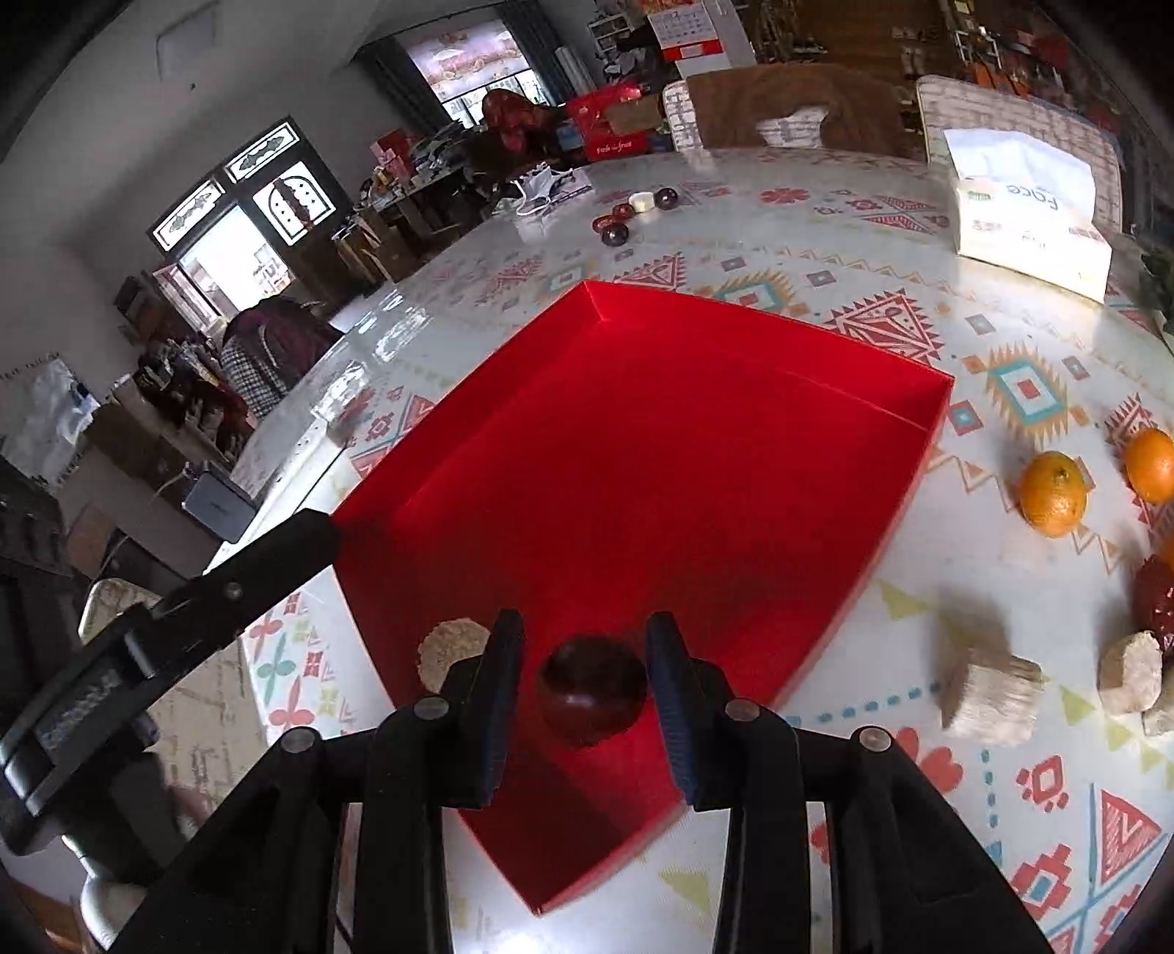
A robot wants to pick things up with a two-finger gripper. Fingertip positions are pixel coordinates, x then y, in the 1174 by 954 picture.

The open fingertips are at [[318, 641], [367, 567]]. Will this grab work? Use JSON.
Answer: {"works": false, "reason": "off_balance"}

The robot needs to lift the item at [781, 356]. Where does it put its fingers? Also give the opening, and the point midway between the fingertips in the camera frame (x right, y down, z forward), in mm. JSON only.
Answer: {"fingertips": [[379, 715], [437, 621]], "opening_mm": 53, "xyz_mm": [-77, 72, 182]}

